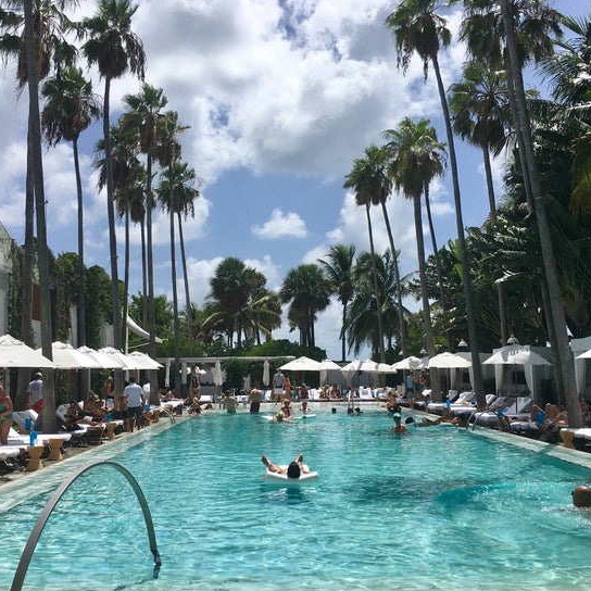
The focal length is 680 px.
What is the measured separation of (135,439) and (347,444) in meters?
6.57

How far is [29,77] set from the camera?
736 inches

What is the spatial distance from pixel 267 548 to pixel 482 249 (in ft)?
67.0

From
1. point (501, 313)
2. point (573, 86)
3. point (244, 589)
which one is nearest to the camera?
point (244, 589)

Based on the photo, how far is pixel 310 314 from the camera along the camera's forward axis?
66772 millimetres

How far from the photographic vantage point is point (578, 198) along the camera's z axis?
1709 centimetres

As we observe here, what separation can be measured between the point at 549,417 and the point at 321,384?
3095cm

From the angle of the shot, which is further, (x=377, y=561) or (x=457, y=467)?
(x=457, y=467)

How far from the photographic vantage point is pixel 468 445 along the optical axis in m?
20.0

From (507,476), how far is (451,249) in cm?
3534

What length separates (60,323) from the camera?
31.0 metres

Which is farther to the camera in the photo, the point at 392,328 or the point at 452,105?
the point at 392,328

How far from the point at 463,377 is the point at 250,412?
1577 cm

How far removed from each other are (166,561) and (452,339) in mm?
36970

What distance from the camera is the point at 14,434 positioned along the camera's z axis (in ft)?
51.3

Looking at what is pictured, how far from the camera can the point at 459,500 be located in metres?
11.8

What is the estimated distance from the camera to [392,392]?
1462 inches

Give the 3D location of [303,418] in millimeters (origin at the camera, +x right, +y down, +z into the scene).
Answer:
(371, 5649, 31303)

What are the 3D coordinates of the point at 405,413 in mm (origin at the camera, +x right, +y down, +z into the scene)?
(5204, 5568, 32341)

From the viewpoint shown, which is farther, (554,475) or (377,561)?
(554,475)

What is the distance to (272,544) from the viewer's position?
8.92 metres

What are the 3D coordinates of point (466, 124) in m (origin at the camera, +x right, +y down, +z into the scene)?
(8.67, -8.67, 34.81)

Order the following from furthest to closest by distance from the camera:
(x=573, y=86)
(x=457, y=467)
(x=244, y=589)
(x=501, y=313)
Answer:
(x=501, y=313)
(x=573, y=86)
(x=457, y=467)
(x=244, y=589)
